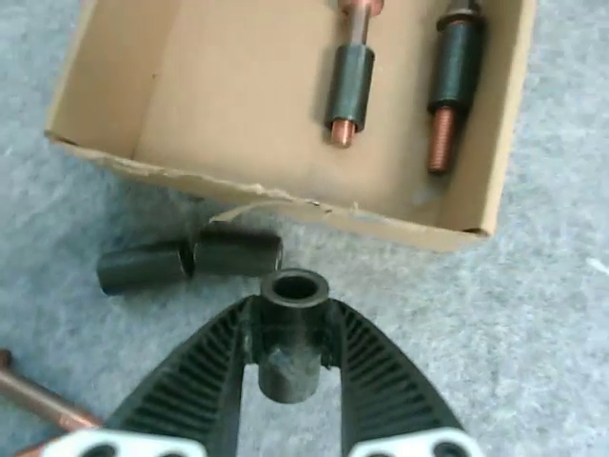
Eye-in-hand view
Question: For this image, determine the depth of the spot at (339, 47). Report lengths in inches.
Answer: 7.5 in

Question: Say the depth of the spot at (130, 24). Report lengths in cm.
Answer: 17.5 cm

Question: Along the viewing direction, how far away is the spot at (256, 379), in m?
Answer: 0.183 m

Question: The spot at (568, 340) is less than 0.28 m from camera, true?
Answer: Yes

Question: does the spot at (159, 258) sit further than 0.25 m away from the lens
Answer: No

